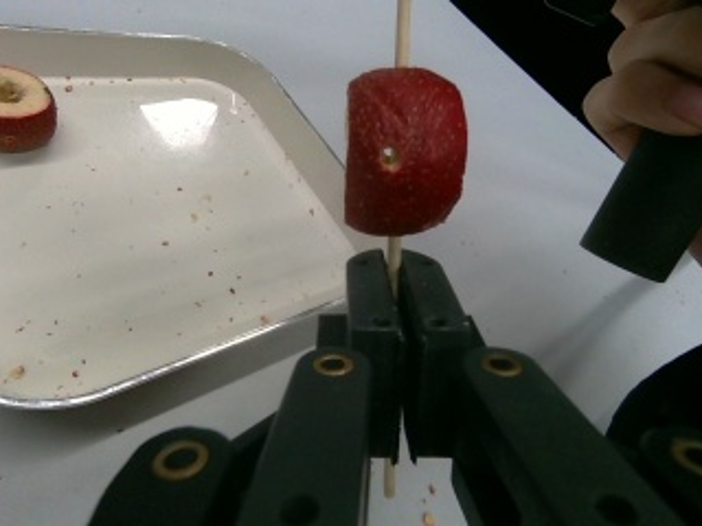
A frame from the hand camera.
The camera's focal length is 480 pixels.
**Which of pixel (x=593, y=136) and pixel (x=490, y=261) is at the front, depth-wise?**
pixel (x=490, y=261)

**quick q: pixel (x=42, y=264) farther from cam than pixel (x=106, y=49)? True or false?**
false

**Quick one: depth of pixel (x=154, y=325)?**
14.5 centimetres

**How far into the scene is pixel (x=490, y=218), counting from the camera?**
27.3 centimetres

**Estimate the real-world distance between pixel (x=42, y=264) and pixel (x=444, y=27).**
41.8 centimetres

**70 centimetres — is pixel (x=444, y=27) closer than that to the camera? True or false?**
true

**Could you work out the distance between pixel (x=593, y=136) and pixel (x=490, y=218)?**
22.9 centimetres

